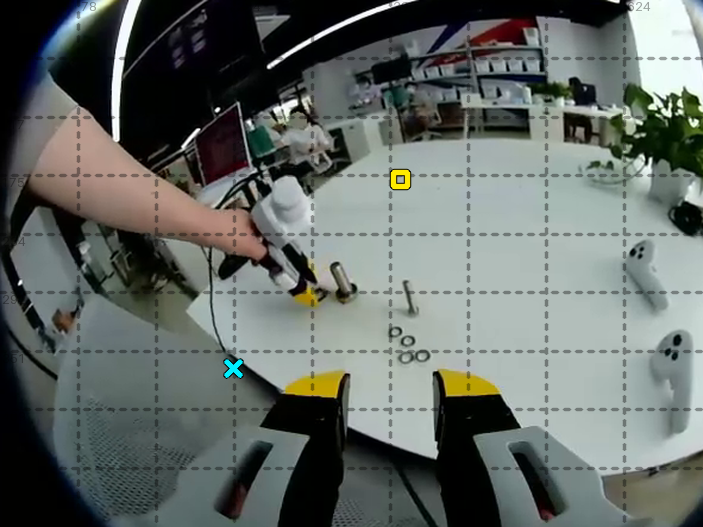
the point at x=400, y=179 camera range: 75 cm.
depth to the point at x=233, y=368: 36 cm.
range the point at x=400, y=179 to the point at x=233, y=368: 69 cm.
